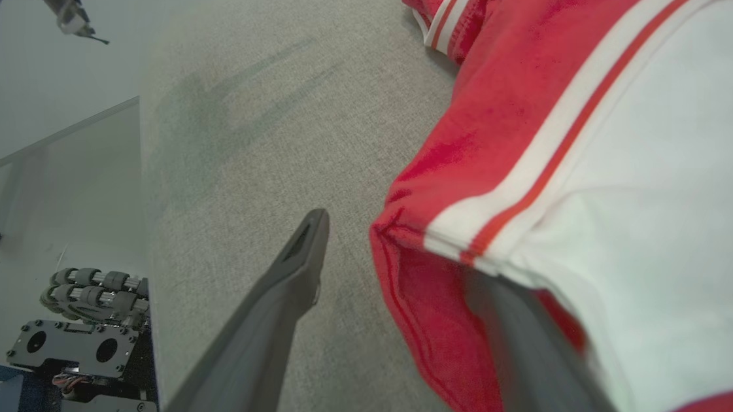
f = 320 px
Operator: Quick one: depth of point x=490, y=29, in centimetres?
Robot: The camera is 14.0 cm from point x=490, y=29.
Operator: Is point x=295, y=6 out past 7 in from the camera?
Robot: yes
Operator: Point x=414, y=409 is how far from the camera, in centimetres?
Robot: Looks like 10.6 cm.
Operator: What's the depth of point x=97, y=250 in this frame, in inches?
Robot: 21.8 in, roughly.
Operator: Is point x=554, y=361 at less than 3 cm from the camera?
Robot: no
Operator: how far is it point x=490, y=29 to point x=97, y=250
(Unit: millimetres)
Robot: The distance is about 677 mm.
